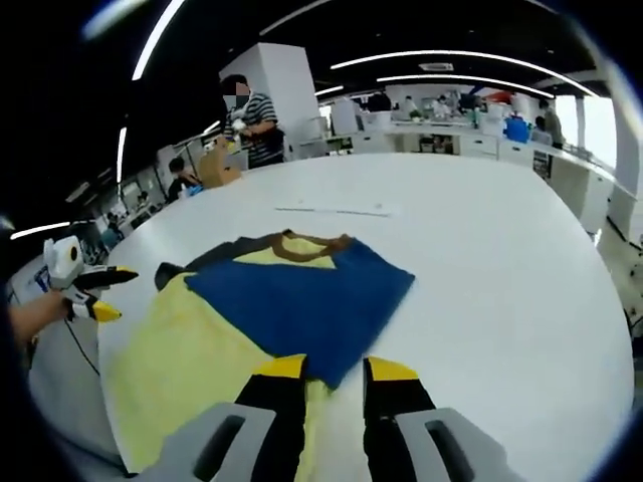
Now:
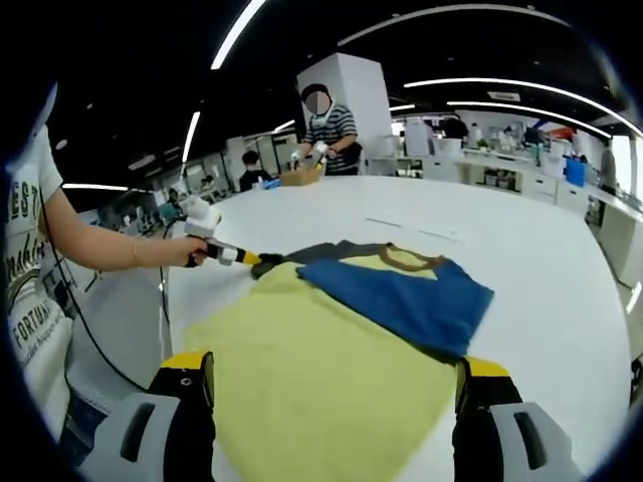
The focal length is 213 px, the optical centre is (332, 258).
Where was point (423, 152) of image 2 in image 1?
[352, 129]
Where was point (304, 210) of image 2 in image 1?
[218, 210]
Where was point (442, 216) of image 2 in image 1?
[364, 186]
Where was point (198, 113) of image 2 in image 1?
[125, 129]
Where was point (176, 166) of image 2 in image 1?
[112, 188]
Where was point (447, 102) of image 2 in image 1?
[377, 79]
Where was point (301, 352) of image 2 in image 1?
[188, 390]
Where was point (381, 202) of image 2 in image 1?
[296, 184]
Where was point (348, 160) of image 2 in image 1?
[271, 148]
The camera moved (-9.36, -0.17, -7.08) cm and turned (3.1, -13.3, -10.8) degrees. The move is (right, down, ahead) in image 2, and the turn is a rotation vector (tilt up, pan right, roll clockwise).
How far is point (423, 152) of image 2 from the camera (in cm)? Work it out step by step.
Match in image 1: (352, 129)
Lens distortion: too large to triangulate
Estimated depth ≈ 210.2 cm
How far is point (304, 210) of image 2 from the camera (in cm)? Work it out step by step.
Match in image 1: (218, 210)
Lens distortion: too large to triangulate
Estimated depth ≈ 79.2 cm
